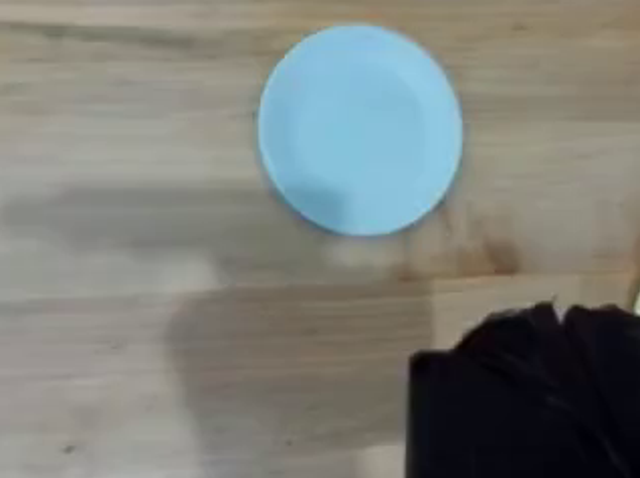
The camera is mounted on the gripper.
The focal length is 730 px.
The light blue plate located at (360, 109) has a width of 0.11 m.
